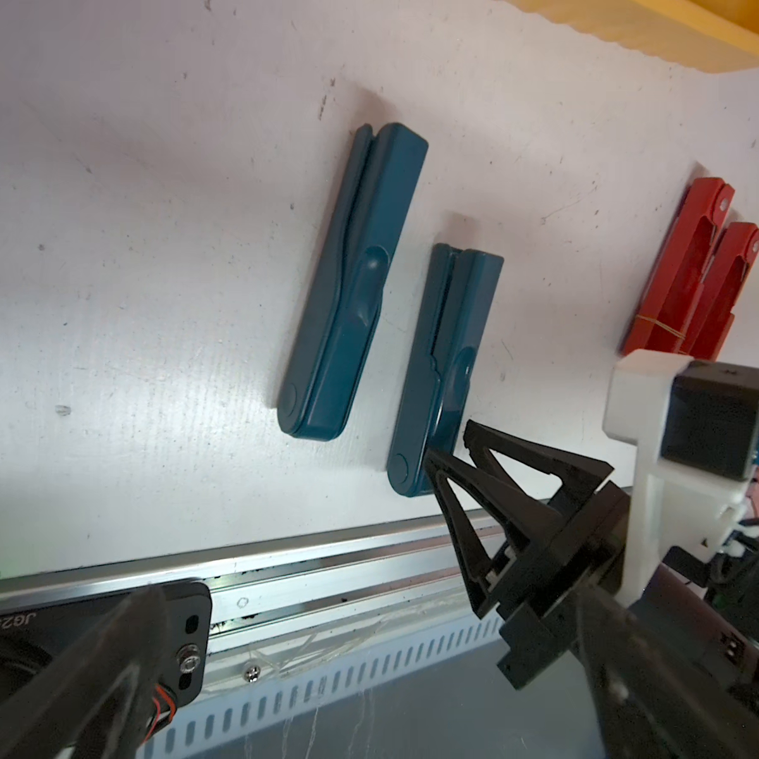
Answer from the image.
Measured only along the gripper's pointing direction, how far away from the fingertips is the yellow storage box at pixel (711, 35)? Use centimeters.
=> 18.3 cm.
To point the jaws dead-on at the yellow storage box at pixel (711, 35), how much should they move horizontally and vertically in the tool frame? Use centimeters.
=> Right: 16.4 cm; up: 13.1 cm.
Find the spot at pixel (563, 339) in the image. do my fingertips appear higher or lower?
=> Lower.
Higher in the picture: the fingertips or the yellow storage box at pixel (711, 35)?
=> The yellow storage box at pixel (711, 35).
